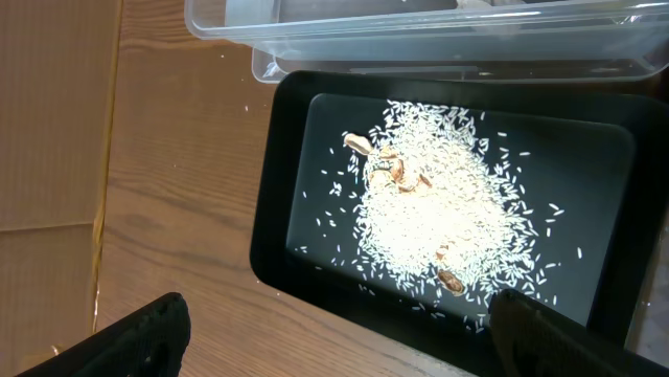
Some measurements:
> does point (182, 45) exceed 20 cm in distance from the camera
Yes.
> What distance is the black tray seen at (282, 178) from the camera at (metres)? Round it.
0.32 m.
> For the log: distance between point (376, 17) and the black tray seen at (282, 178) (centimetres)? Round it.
17 cm.
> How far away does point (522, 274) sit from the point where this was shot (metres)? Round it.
0.24 m.
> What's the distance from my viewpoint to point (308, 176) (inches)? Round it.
13 in.
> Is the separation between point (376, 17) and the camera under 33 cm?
Yes.
